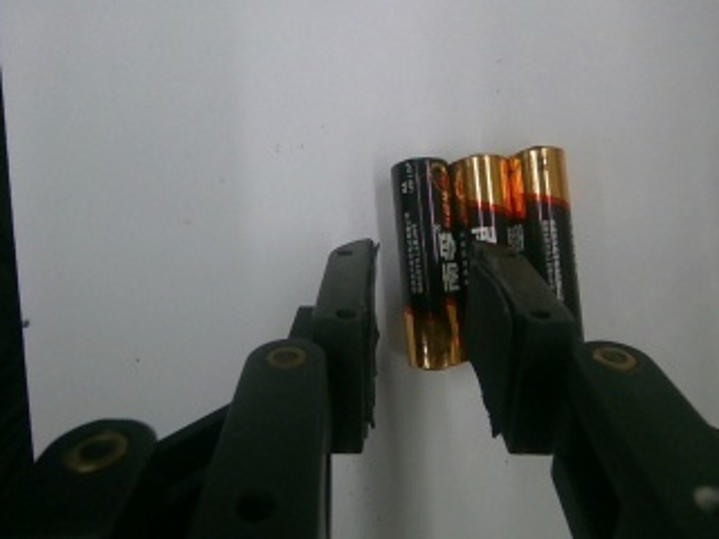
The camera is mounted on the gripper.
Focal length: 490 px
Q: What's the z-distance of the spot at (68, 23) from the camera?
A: ~13.3 centimetres
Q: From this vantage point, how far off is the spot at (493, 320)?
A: ~8.2 centimetres
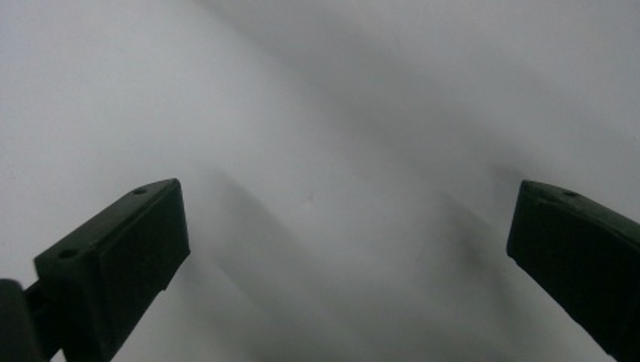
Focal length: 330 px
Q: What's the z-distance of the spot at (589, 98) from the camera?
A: ~11.3 centimetres
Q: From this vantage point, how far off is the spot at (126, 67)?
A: ~11.9 centimetres
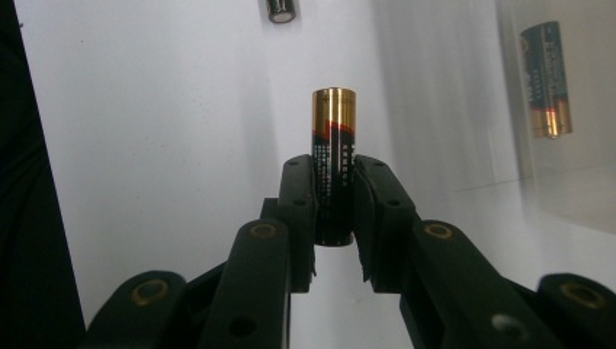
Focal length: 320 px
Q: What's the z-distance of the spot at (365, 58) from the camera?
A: ~16.9 centimetres
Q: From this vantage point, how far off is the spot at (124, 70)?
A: ~16.4 centimetres
